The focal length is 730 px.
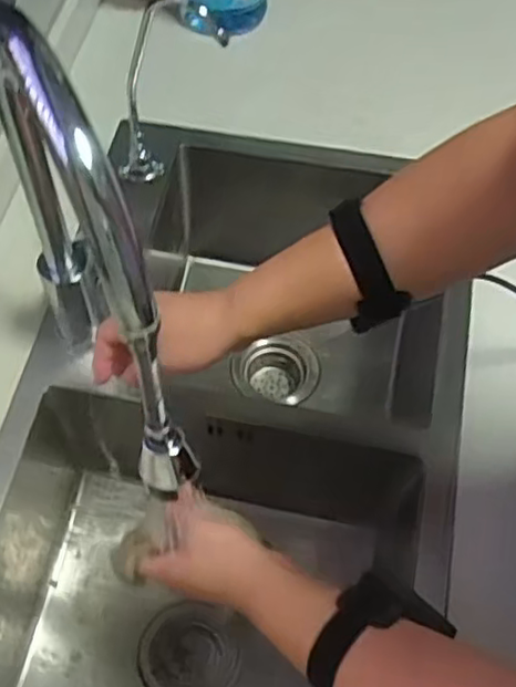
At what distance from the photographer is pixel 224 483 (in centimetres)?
73.6

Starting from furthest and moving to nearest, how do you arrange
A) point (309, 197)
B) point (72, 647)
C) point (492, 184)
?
point (309, 197)
point (72, 647)
point (492, 184)

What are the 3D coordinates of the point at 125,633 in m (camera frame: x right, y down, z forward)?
(-0.142, 0.313, 0.745)

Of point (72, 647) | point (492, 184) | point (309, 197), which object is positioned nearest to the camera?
point (492, 184)

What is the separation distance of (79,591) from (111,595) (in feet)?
0.12

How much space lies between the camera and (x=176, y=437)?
0.47 metres

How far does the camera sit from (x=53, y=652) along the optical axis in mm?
723

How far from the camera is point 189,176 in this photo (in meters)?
0.87

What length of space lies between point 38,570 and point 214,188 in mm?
488

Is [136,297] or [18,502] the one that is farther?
[18,502]

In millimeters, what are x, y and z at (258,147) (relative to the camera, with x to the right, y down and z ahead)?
(-2, -217, 845)

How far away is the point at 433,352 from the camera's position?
70.6 centimetres

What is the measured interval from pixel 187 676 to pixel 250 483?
0.22m

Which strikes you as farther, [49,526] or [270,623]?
[49,526]

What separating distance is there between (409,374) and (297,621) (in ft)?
1.08

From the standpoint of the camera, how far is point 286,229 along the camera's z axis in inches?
36.67

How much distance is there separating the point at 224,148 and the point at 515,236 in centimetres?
44.9

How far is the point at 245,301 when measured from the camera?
518 millimetres

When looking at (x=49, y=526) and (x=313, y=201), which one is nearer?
(x=49, y=526)

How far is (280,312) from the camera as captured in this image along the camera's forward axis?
51.4 centimetres

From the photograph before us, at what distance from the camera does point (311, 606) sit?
449 millimetres

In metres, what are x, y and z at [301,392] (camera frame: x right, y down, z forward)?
(0.053, 0.063, 0.914)

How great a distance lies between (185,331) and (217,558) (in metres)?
0.17
